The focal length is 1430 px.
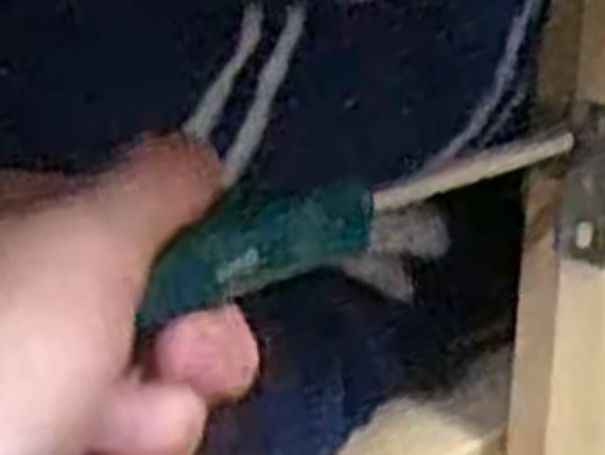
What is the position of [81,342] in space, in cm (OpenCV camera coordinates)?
(-4.2, 2.2, 26.9)

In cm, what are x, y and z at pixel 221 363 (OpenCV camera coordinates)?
(-1.8, 3.0, 31.0)

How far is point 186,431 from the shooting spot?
30.1 centimetres

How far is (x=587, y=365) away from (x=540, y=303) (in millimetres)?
32

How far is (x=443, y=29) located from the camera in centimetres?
42.0

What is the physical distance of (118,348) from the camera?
275 millimetres

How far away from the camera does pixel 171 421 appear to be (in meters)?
0.299

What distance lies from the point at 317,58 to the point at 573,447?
15.3 cm

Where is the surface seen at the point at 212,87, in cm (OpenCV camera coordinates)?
(-2.3, -3.6, 37.1)

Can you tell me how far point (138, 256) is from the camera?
0.277 m

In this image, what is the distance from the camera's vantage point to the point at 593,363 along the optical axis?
1.450 ft

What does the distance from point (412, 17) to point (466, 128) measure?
4.8 cm

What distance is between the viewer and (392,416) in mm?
502

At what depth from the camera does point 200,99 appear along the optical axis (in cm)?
36.9

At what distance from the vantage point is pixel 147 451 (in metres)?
0.295
